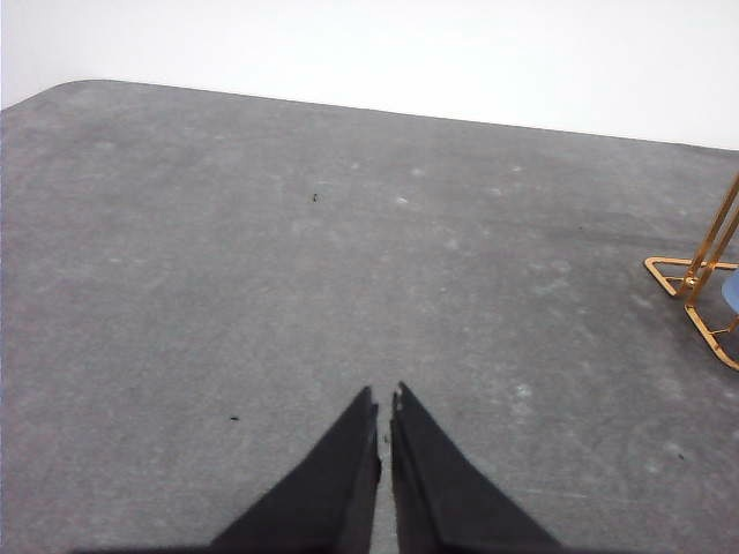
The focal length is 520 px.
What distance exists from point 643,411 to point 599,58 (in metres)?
0.52

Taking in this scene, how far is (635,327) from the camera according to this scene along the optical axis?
351mm

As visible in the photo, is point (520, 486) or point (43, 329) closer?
point (520, 486)

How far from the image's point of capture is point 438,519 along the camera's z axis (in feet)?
0.24

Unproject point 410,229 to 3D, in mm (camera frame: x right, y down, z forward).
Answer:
(22, -39, 434)

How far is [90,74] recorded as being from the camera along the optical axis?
0.68 m

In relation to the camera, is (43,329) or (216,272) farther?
(216,272)

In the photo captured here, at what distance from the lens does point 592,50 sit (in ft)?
2.15

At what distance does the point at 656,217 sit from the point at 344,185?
0.30 meters

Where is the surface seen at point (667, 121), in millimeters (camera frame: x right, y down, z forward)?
(376, -205, 700)

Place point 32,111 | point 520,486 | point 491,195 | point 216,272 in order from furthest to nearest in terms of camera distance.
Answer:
1. point 32,111
2. point 491,195
3. point 216,272
4. point 520,486

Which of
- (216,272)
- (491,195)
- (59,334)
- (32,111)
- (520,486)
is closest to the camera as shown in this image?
(520,486)

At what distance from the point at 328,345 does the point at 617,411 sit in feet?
0.53

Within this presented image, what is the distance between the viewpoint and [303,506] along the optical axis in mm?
77

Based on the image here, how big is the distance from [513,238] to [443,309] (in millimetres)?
127

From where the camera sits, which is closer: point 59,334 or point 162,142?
point 59,334

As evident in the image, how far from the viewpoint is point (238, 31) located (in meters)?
0.65

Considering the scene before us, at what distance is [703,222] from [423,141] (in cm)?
30.4

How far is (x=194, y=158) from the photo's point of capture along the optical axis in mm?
505

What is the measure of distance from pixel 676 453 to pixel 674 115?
1.888ft

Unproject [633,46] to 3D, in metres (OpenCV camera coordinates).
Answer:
(0.306, -0.283, 0.650)

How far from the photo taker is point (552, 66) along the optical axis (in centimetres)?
66.6

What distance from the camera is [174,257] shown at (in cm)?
36.2
